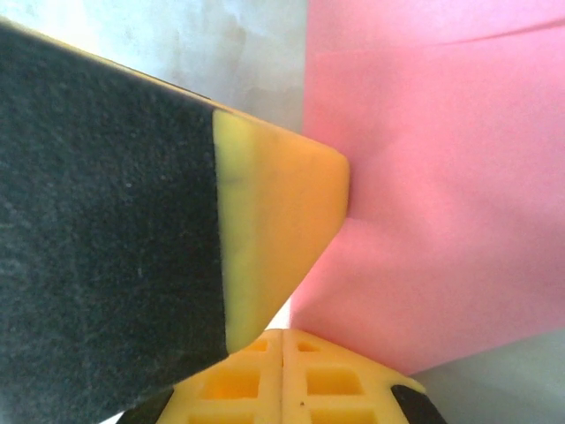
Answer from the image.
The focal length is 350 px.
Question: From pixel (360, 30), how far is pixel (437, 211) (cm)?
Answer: About 4.0cm.

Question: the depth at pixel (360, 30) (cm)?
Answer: About 7.1cm.

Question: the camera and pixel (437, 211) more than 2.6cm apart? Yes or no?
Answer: Yes.

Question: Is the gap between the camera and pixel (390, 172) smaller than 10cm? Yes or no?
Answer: Yes.

